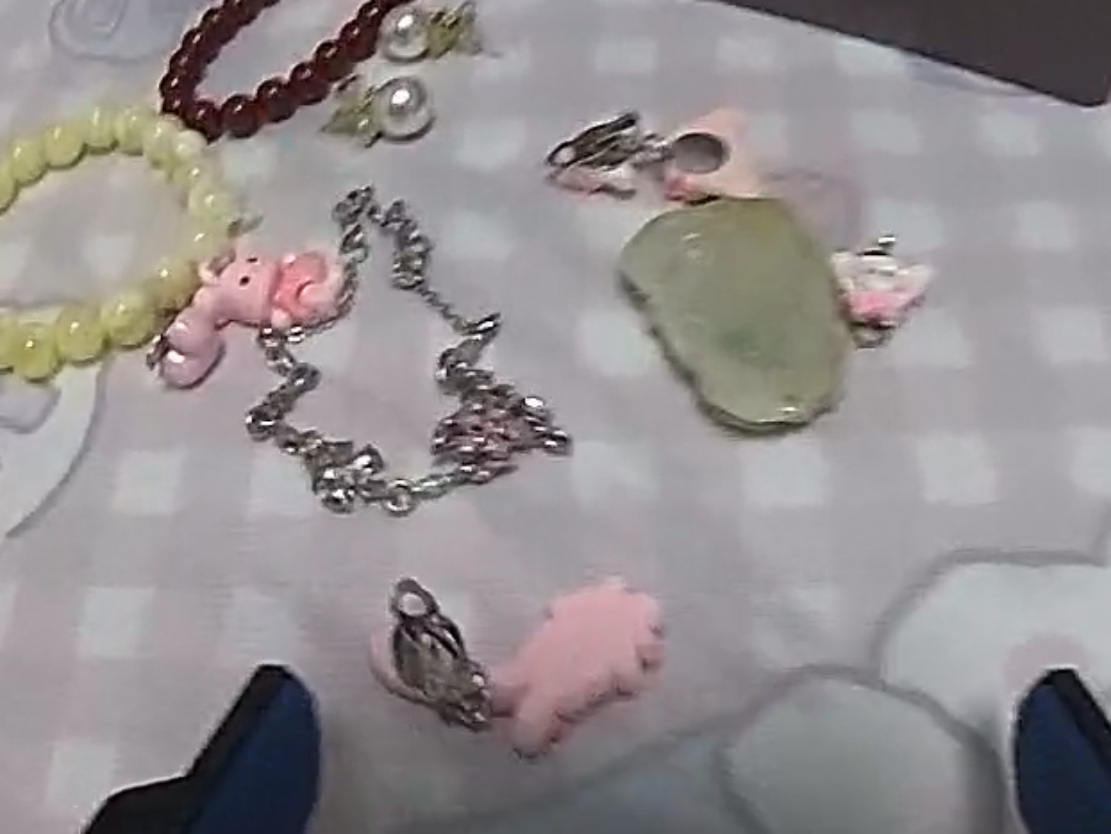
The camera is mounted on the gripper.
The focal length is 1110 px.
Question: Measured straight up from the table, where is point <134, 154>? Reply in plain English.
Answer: Measured up from the table, point <134, 154> is at 0.000 meters.

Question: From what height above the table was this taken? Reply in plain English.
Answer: The lens's height over the table is 0.132 meters.

